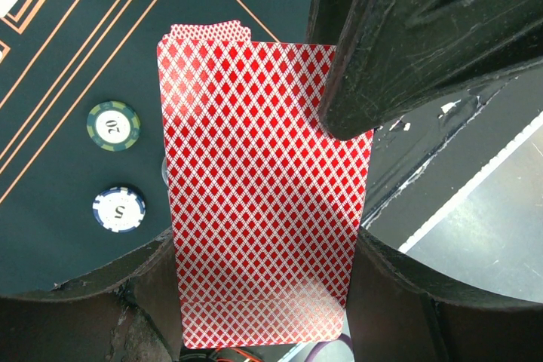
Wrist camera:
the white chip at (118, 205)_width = 4.3 centimetres.
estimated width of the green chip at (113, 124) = 4.1 centimetres.
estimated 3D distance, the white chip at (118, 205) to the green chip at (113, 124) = 6.9 centimetres.
